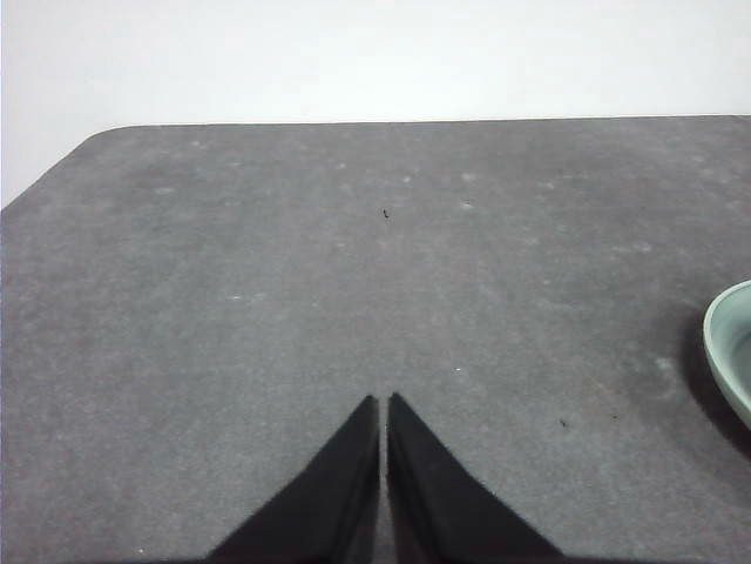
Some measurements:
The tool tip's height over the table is 5 inches.
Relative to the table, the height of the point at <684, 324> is 0 inches.
